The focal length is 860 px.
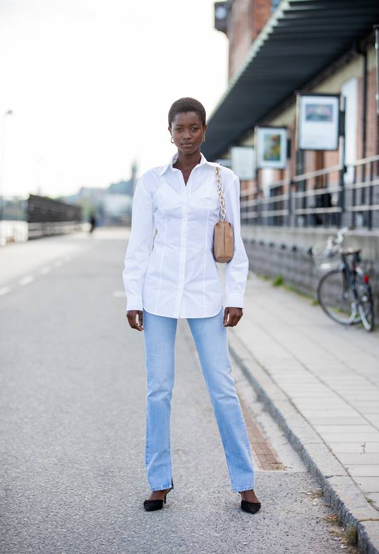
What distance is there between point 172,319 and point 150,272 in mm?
251

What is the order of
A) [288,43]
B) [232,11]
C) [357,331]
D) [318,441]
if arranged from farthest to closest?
[232,11], [288,43], [357,331], [318,441]

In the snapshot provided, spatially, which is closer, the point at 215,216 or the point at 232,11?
the point at 215,216

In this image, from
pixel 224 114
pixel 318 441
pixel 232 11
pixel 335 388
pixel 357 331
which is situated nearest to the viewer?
pixel 318 441

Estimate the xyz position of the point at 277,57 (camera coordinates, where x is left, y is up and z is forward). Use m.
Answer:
(-1.82, 4.54, 17.77)

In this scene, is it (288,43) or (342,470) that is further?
(288,43)

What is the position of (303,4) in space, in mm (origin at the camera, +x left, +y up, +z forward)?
(-1807, 4309, 13625)

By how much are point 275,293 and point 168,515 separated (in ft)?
39.6

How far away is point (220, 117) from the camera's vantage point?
27328 mm

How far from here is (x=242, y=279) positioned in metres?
4.15

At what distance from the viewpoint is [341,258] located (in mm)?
11430

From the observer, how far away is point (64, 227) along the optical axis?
66250 millimetres

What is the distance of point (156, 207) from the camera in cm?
413

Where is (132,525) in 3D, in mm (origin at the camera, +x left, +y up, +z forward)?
(267, -1159, 4020)

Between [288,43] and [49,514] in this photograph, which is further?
[288,43]

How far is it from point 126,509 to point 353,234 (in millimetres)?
8439

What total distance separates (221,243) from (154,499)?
1.31m

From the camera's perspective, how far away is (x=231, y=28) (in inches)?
1895

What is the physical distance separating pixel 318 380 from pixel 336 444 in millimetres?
2163

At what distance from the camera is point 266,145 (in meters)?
21.9

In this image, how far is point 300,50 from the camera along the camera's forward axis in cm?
1738

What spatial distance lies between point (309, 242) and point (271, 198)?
646cm

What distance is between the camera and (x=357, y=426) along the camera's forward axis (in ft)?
18.1
